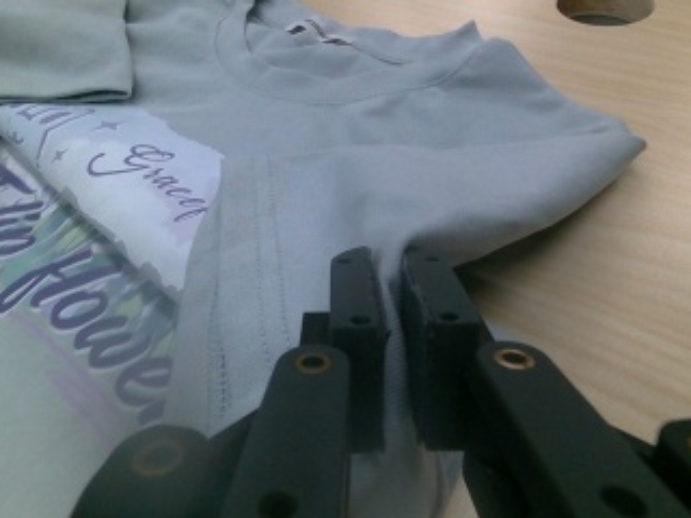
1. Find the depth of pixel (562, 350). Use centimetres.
14.2
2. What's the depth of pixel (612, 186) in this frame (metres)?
0.180
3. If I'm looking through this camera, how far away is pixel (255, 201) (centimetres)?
17.3
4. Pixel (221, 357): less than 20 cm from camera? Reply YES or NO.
YES
